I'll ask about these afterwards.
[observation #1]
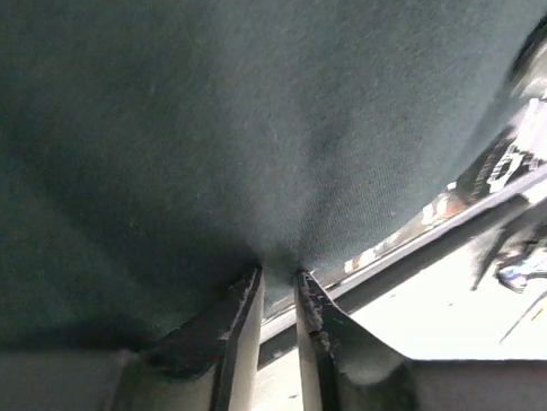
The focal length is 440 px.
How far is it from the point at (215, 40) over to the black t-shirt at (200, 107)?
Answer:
1.5 cm
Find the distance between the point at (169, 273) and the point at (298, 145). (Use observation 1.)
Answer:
5.2 cm
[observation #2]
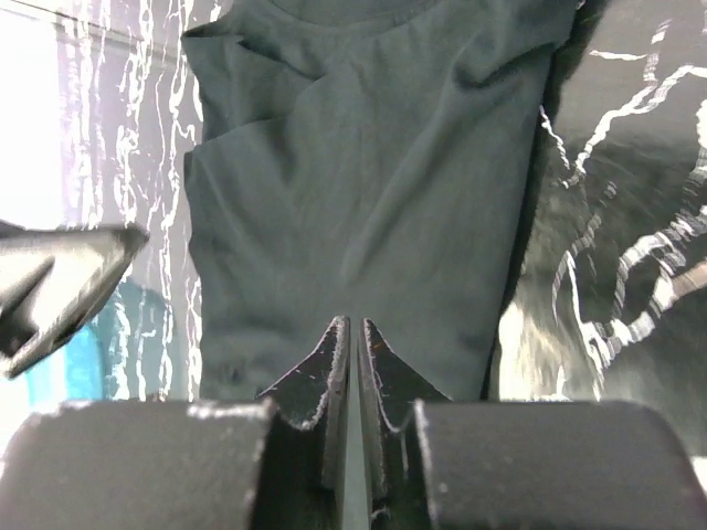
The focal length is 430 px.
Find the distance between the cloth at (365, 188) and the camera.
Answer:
22.5 cm
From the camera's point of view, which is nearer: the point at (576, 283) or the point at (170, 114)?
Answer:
the point at (576, 283)
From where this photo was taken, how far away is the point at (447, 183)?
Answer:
19.1 cm
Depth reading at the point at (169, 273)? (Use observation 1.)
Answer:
12.8 cm
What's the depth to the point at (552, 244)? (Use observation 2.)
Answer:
16.6 cm
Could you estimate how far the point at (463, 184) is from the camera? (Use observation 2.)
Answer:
18.7 cm
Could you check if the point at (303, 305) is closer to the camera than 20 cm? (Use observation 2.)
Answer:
no
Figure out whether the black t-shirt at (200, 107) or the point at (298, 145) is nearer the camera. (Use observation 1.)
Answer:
the black t-shirt at (200, 107)
